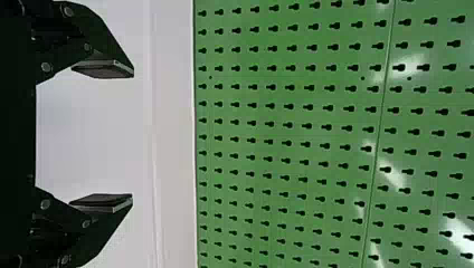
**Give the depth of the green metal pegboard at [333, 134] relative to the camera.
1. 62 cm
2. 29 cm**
1. 62 cm

